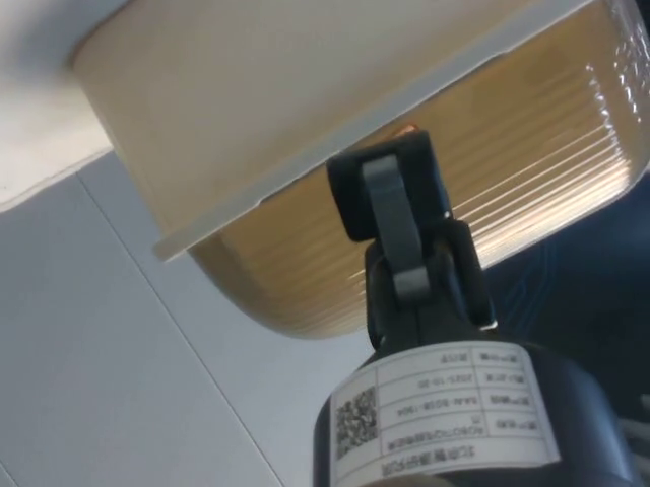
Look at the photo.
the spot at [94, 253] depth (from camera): 127.5 cm.
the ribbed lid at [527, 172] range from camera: 36.3 cm.
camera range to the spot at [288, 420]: 140.2 cm.
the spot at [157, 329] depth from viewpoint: 131.6 cm.
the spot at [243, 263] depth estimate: 38.9 cm.
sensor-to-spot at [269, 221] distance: 37.3 cm.
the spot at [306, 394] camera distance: 141.3 cm.
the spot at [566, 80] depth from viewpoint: 33.1 cm.
